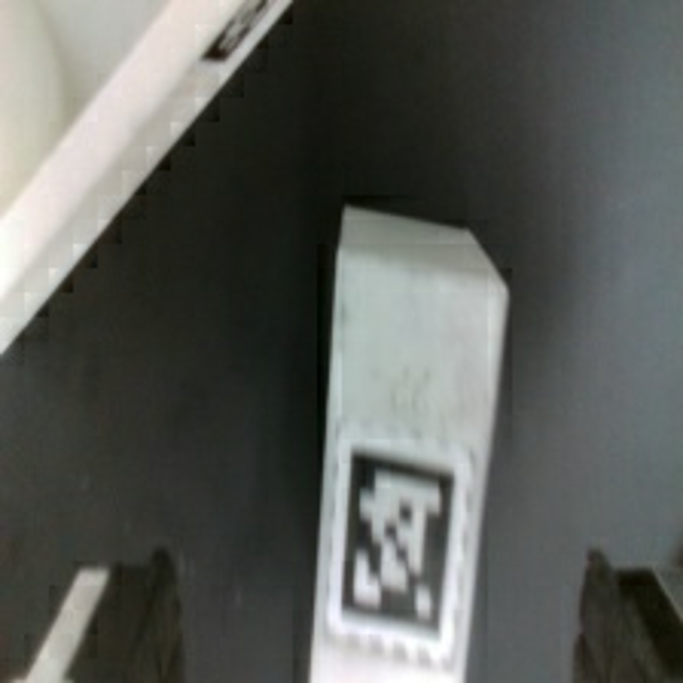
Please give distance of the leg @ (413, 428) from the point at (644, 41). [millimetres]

Close to 73 mm.

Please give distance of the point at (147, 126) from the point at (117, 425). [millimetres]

Close to 56 mm.

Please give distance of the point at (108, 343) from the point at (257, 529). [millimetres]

Close to 46 mm.

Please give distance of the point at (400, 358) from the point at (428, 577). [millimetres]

Close to 26 mm.

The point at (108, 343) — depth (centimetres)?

Maybe 12.0 cm.

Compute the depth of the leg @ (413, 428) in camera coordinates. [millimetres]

Roughly 89 mm from the viewpoint.

